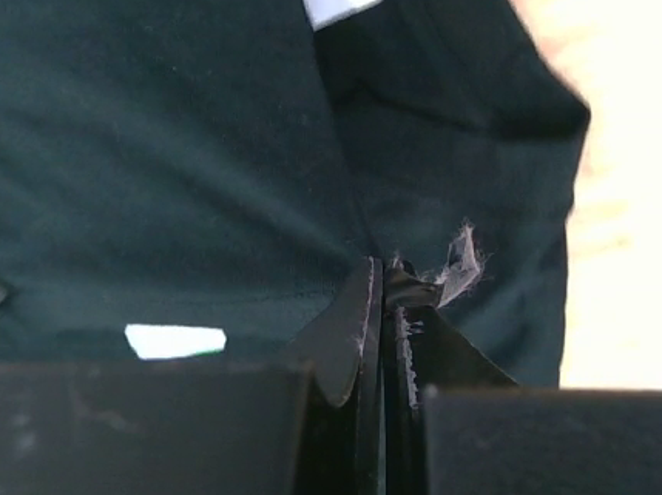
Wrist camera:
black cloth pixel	(133, 105)
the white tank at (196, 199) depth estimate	white tank not visible
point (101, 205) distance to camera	9.1 inches
